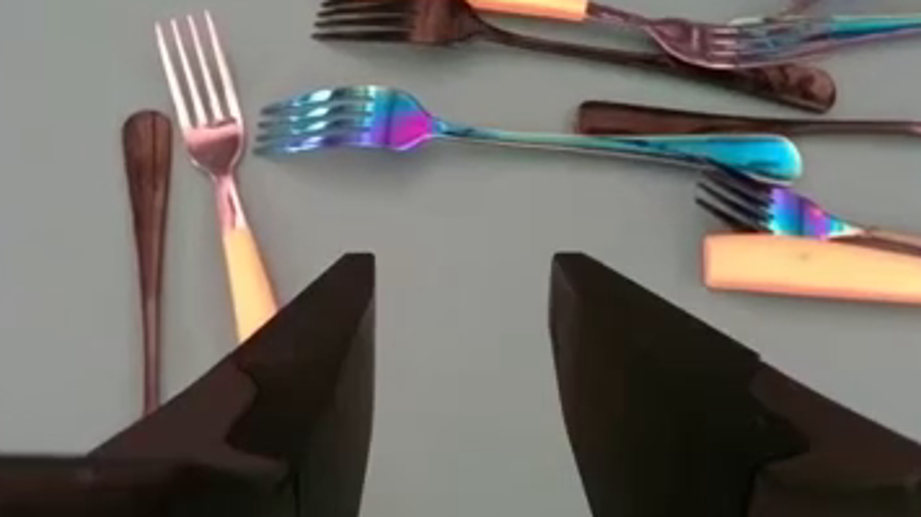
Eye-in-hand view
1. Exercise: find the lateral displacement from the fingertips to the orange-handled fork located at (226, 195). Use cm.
6.9 centimeters left
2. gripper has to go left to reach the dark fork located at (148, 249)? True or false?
True
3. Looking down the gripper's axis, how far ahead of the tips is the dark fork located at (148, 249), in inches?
6.8 inches
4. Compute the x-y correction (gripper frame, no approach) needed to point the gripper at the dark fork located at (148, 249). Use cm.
9.5 centimeters left, then 8.5 centimeters down
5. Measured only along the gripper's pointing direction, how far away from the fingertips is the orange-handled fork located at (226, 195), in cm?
18.7 centimeters
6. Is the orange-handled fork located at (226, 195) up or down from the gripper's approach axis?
Down
